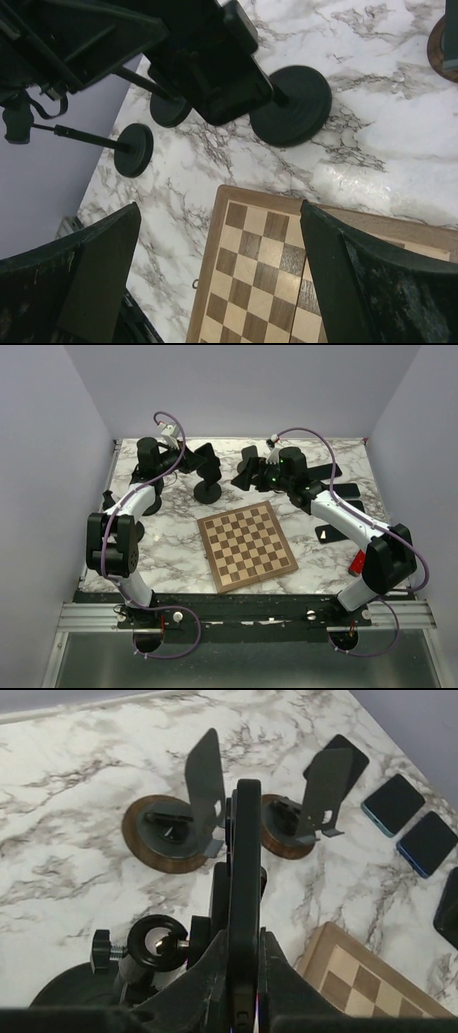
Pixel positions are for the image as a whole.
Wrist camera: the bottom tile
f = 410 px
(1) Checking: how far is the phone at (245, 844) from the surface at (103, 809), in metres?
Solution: approximately 0.320 metres
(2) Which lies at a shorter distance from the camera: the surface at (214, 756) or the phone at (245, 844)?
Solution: the phone at (245, 844)
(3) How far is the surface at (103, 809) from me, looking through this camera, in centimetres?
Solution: approximately 41.8 centimetres
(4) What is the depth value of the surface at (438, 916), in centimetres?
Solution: approximately 54.0 centimetres
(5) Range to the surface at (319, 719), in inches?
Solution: approximately 26.9 inches
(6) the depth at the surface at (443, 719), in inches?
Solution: approximately 28.2 inches
